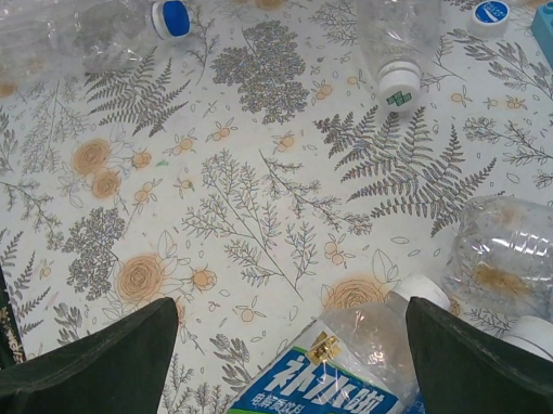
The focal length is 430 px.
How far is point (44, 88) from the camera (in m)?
0.46
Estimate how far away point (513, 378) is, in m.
0.08
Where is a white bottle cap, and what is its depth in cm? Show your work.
Position in the image: (488, 21)
Edges: (470, 19), (509, 19)
Span in the image = 509 - 470 = 39 px
Physical span: about 3.0 cm
Depth = focal length * physical span / span in the image = 430 * 3.0 / 39 = 33.1 cm
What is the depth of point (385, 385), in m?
0.21
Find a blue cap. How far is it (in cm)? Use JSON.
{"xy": [176, 14], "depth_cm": 39.4}
